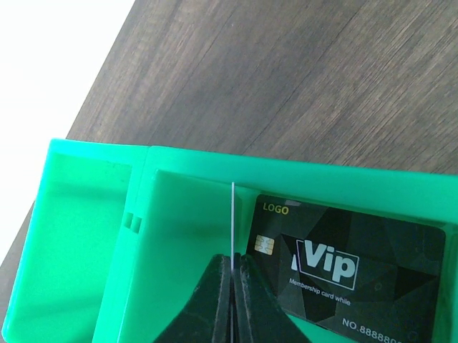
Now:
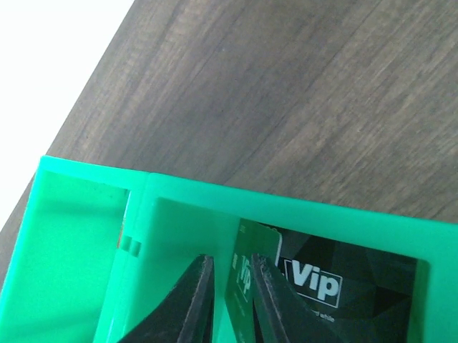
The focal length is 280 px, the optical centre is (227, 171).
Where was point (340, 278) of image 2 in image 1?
[356, 258]
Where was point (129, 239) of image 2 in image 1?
[131, 215]
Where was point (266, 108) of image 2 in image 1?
[277, 81]
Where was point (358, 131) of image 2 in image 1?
[378, 99]
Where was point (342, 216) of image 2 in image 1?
[353, 177]
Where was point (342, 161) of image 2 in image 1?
[359, 133]
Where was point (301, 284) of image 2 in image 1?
[314, 265]
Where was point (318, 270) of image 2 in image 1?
[332, 250]
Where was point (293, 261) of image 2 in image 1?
[305, 242]
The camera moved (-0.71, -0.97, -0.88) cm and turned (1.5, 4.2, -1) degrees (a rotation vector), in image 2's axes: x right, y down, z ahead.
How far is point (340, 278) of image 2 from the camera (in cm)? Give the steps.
In image 1: (356, 258)
Lens distortion: small
Corrected for the turn = (356, 258) rotated by (-1.5, -4.2, 1) degrees = (331, 265)
Disparity in y = 265 - 278 = -13 px
Pixels from centre = 265 - 171 = 94 px
Depth = (focal length · move down - pixels from centre · move ahead) / disparity = (280 · (-0.97) - 94 · (-0.88)) / (-13) = (-271.6 - (-82.72)) / (-13) = -188.88 / (-13) = 14.5 cm
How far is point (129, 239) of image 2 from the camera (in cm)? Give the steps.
In image 1: (131, 215)
Lens distortion: small
Corrected for the turn = (131, 215) rotated by (-1.5, -4.2, 1) degrees = (106, 222)
Disparity in x = 106 - 129 = -23 px
Pixels from centre = 106 - 227 = -121 px
Depth = (focal length · move right - pixels from centre · move ahead) / disparity = (280 · (-0.71) - (-121) · (-0.88)) / (-23) = (-198.8 - 106.48) / (-23) = -305.28 / (-23) = 13.3 cm
